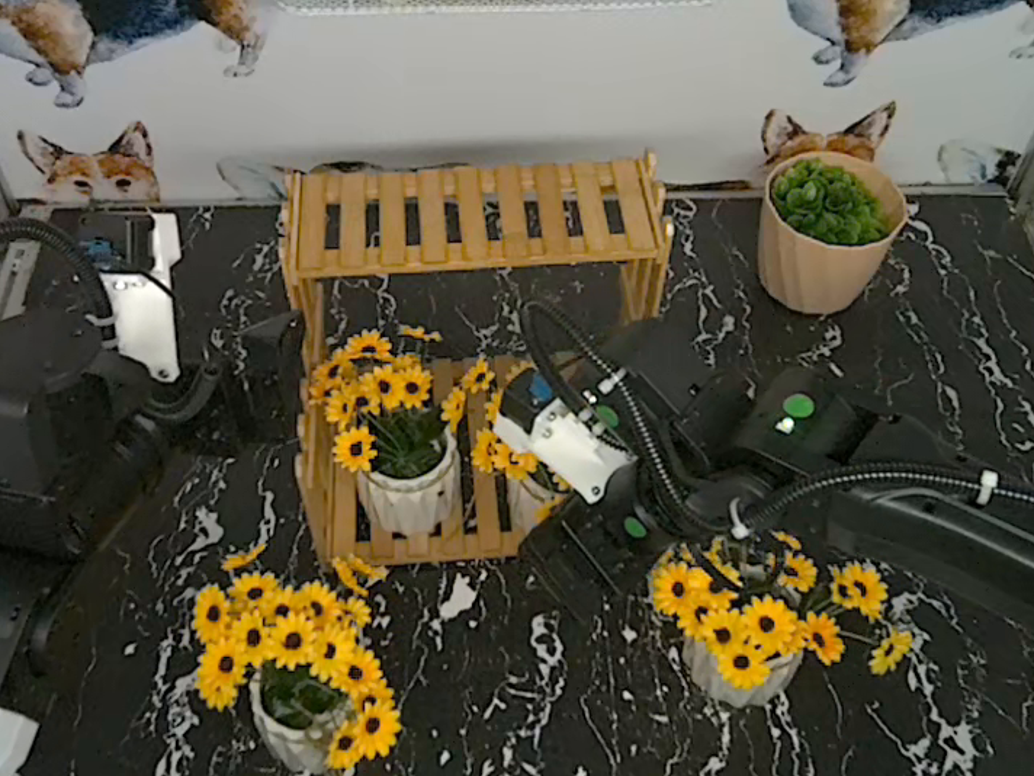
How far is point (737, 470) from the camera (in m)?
0.56
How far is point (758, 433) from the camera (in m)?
0.55
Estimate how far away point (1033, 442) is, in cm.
103.9
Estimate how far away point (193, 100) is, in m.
1.18
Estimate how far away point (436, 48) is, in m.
1.13
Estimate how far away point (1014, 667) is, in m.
0.89
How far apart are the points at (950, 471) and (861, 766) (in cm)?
43.9
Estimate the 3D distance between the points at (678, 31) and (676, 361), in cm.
61.1
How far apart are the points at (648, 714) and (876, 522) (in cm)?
42.5
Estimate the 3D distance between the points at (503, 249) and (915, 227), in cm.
62.1
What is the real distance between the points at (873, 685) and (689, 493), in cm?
43.3
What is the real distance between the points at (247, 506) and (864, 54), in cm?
78.3
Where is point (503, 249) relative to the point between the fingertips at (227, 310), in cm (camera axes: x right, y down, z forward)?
17.9, -4.4, 13.6
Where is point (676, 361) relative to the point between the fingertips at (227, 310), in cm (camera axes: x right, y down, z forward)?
26.9, 2.7, -8.2
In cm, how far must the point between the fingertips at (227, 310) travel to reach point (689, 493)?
30.8
